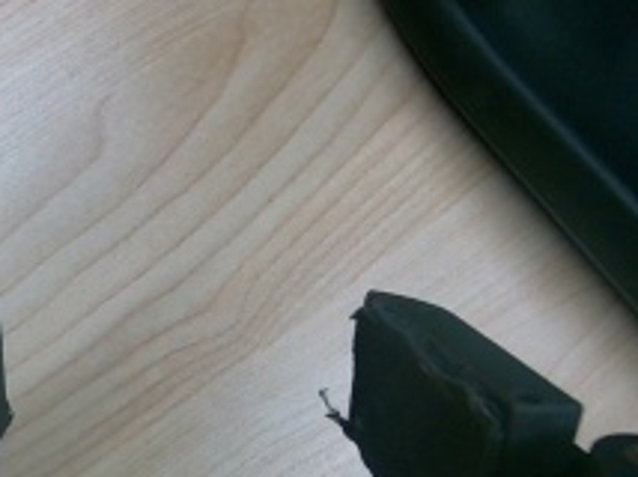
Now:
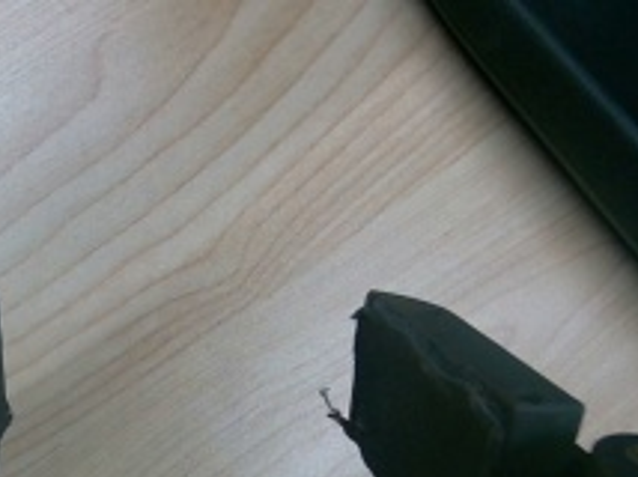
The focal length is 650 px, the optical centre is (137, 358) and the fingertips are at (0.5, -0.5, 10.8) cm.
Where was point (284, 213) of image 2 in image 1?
[282, 264]
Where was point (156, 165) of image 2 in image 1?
[157, 222]
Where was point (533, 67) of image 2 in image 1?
[519, 121]
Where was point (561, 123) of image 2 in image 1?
[548, 174]
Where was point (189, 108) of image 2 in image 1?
[187, 166]
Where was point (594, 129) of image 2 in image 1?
[579, 181]
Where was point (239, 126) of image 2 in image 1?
[237, 181]
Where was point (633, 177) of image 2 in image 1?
[618, 226]
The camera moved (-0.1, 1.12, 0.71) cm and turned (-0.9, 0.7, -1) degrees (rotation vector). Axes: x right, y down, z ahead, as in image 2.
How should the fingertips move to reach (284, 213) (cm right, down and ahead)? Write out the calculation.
In image 1: (282, 264)
Lens distortion: small
Corrected for the turn = (282, 264) rotated by (0.9, -0.7, 1) degrees = (276, 256)
Disparity in y = 256 - 213 = 43 px
Pixels from centre = 256 - 358 = -102 px
Depth = (focal length · move down - pixels from centre · move ahead) / disparity = (650 · 1.12 - (-102) · 0.71) / 43 = (728 - (-72.42)) / 43 = 800.42 / 43 = 18.6 cm
Right of the camera = (x - centre x) · depth / focal length = (284 - 137) · 18.6 / 650 = 4.2 cm
Down from the camera = (y - centre y) · depth / focal length = (213 - 358) · 18.6 / 650 = -4.1 cm
From the fingertips = (right, down, depth) - fingertips = (4.2, -4.1, 18.6) - (0.5, -0.5, 10.8) = (3.7, -3.6, 7.8) cm
Would closing now pinch that exact spot? no
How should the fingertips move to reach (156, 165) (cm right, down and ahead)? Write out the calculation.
In image 1: (157, 222)
Lens distortion: small
Corrected for the turn = (157, 222) rotated by (0.9, -0.7, 1) degrees = (152, 212)
Disparity in y = 212 - 165 = 47 px
Pixels from centre = 212 - 358 = -146 px
Depth = (focal length · move down - pixels from centre · move ahead) / disparity = (650 · 1.12 - (-146) · 0.71) / 47 = (728 - (-103.66)) / 47 = 831.66 / 47 = 17.7 cm
Right of the camera = (x - centre x) · depth / focal length = (156 - 137) · 17.7 / 650 = 0.5 cm
Down from the camera = (y - centre y) · depth / focal length = (165 - 358) · 17.7 / 650 = -5.3 cm
From the fingertips = (right, down, depth) - fingertips = (0.5, -5.3, 17.7) - (0.5, -0.5, 10.8) = (0.0, -4.8, 6.9) cm
Would closing now pinch that exact spot? no
